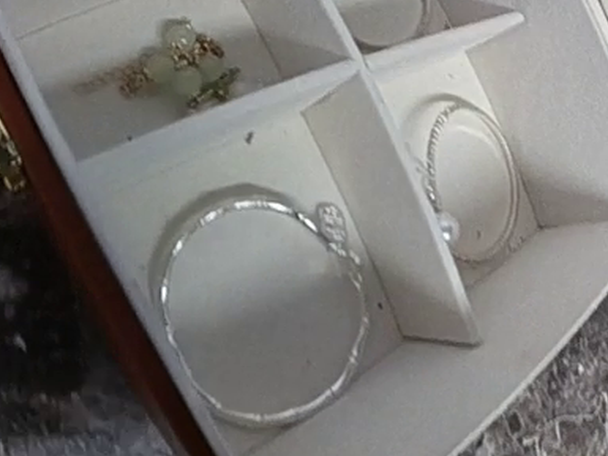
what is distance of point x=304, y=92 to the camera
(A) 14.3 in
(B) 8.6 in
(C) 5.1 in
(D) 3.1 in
C
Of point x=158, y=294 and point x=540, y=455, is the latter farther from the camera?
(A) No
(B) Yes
B
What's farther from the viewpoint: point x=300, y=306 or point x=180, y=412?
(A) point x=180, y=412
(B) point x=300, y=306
B
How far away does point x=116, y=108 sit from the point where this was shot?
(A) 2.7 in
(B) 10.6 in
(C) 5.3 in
C
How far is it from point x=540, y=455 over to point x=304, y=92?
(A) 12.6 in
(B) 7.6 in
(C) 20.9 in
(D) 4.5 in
B
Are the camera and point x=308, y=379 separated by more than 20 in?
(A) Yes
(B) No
B
